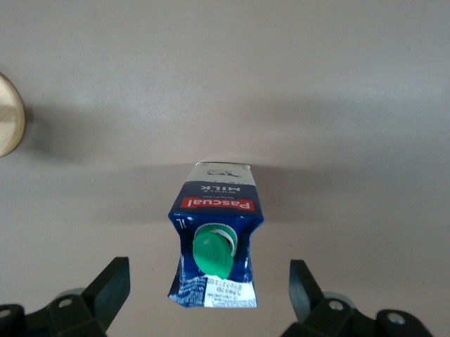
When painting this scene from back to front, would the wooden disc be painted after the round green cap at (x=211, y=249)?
no
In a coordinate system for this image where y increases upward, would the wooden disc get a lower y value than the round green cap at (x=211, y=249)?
no
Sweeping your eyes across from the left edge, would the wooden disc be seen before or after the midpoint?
before
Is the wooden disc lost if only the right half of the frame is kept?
yes
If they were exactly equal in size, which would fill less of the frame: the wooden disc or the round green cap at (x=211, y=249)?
the wooden disc
